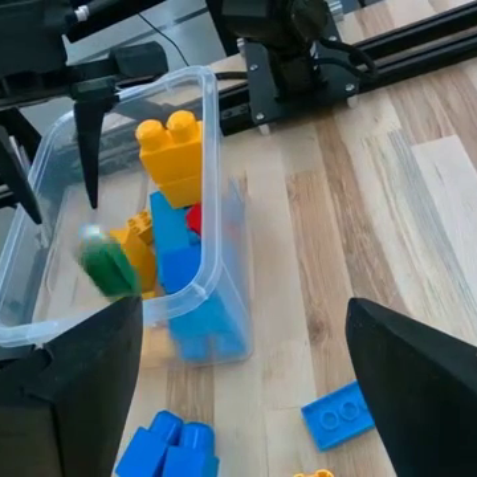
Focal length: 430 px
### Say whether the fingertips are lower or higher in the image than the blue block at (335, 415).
Higher.

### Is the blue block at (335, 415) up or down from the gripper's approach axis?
down

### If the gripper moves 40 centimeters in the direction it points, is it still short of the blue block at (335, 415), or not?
Nope.

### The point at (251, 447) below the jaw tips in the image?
Yep.

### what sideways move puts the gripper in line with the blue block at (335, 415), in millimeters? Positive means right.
+85

